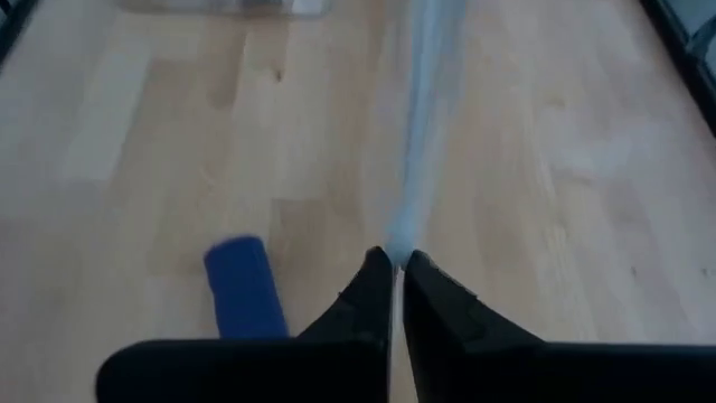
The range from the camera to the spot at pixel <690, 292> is 31.2 cm.
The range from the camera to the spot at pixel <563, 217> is 32.8 cm.
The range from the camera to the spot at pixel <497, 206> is 32.5 cm.
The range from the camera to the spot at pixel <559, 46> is 43.8 cm.
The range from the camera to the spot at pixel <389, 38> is 40.3 cm.
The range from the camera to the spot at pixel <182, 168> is 29.9 cm.
